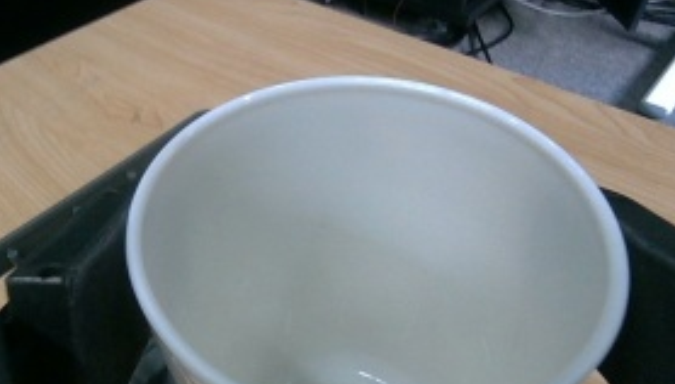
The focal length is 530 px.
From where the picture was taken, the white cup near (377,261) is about 122 mm away.
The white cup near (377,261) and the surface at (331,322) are 23 mm apart.
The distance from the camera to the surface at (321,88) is 95 mm.
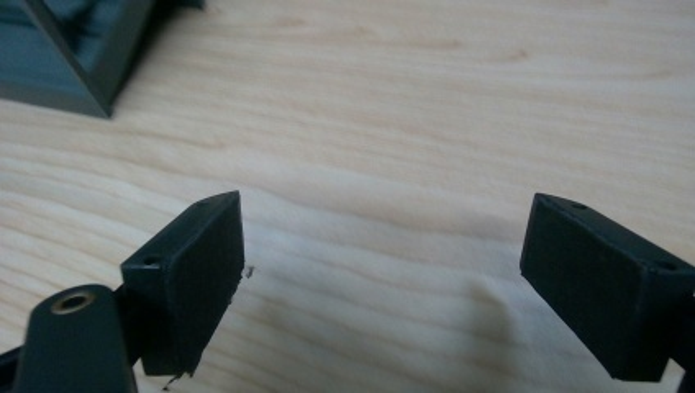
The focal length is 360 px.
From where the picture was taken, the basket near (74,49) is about 150 mm away.
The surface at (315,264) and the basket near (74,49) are 139 mm apart.
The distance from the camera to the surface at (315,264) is 117 mm.
